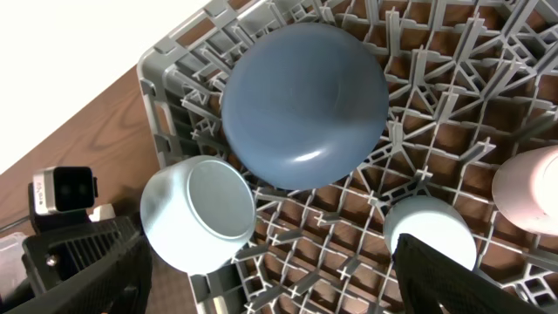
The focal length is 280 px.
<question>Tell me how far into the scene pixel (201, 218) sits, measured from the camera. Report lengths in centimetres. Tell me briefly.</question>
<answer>The z-distance from the camera to pixel (201, 218) is 23.9 cm.</answer>
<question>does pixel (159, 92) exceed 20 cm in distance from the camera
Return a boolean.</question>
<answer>True</answer>
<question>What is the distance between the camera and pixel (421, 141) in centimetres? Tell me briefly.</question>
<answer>The distance from the camera to pixel (421, 141) is 32.9 cm.</answer>
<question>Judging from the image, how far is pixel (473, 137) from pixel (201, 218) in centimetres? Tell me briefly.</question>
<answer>As the crow flies, pixel (473, 137) to pixel (201, 218) is 29.5 cm.</answer>
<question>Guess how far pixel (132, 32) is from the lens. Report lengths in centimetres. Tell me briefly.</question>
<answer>The photo places pixel (132, 32) at a depth of 51.3 cm.</answer>
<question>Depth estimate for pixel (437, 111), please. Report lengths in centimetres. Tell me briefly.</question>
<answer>The depth of pixel (437, 111) is 30.6 cm.</answer>
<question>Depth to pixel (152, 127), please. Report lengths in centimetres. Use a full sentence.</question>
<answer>The estimated depth of pixel (152, 127) from the camera is 38.2 cm.</answer>
